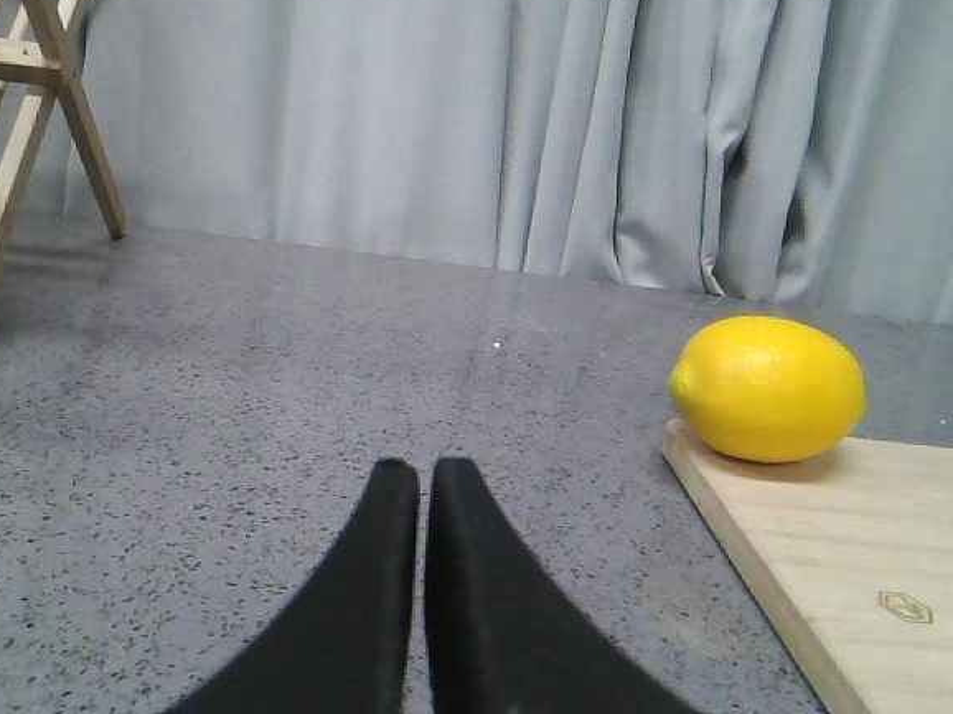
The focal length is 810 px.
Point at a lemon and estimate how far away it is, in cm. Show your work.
Position in the image: (767, 388)
Edges: (674, 370), (864, 409)
Span in the image = √((864 − 674)² + (409 − 370)²) = 194 px
Real span ≈ 8.3 cm
Depth = focal length × real span ÷ span in the image = 810 × 8.3 ÷ 194 = 34.7 cm
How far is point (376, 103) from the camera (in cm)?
70.3
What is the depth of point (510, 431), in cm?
41.4
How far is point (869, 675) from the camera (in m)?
0.247
